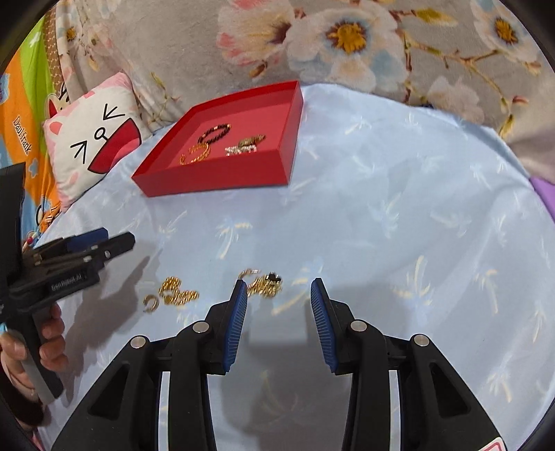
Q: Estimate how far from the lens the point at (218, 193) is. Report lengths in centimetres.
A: 26.5 centimetres.
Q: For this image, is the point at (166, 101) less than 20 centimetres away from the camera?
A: No.
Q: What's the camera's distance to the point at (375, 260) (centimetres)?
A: 16.5 centimetres.
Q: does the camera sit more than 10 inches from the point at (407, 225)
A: No.
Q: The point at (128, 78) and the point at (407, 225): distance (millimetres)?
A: 854 millimetres.
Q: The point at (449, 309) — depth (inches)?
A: 4.7 inches.
